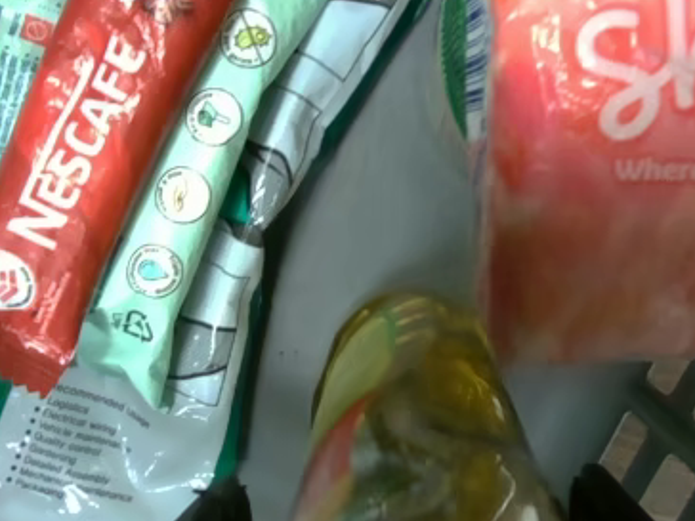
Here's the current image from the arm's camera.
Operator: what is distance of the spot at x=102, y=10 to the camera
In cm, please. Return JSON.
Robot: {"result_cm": 13.1}
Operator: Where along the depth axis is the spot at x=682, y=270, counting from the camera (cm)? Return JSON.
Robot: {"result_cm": 6.4}
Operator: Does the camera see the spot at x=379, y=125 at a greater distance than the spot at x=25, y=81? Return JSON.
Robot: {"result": true}
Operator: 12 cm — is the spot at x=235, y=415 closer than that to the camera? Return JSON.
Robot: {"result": false}
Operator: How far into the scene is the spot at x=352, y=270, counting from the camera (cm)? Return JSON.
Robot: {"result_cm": 17.4}
